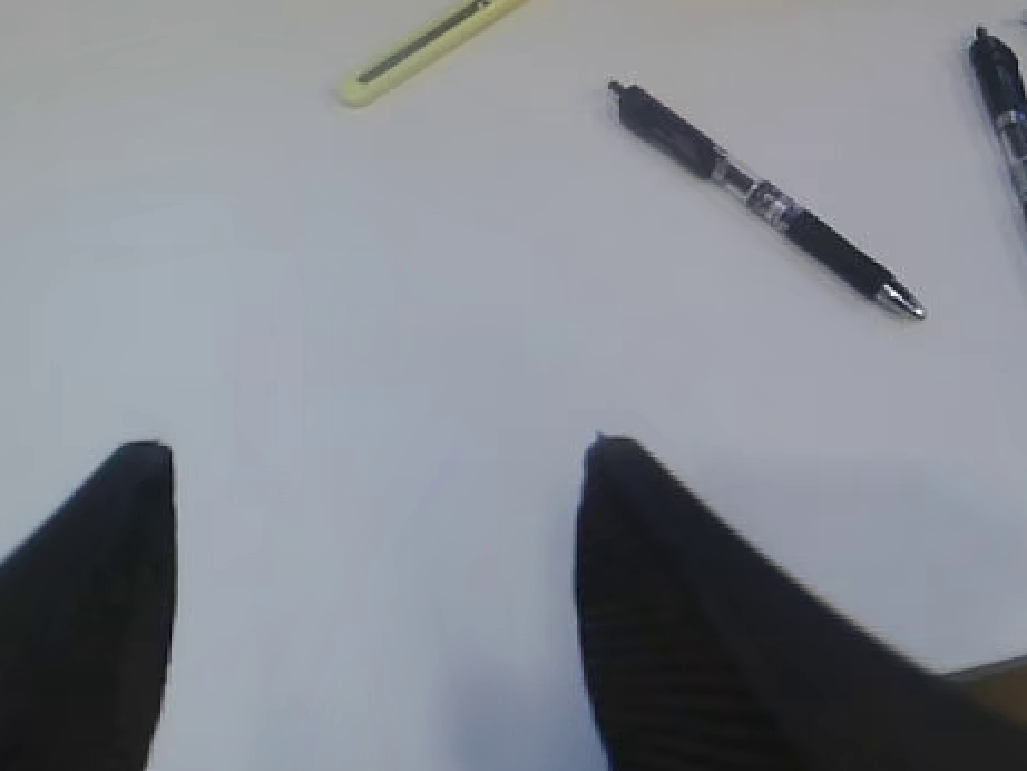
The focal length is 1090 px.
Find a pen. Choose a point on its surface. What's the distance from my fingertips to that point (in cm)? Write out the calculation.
Where the fingertips would meet: at (376, 520), depth ~ 12.0 cm
Pen: at (644, 112), depth ~ 43.8 cm
Ahead = object depth - fingertip depth = 43.8 - 12.0 = 31.8 cm
Right of the fingertips ~ 11.3 cm
Down from the fingertips ~ -8.0 cm
Straight-line distance = sqrt(ahead**2 + right**2 + down**2) = sqrt(31.8**2 + 11.3**2 + (-8.0)**2) = 34.7 cm
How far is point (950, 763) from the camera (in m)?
0.064
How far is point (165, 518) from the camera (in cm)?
11.3
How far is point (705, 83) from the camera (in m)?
0.458
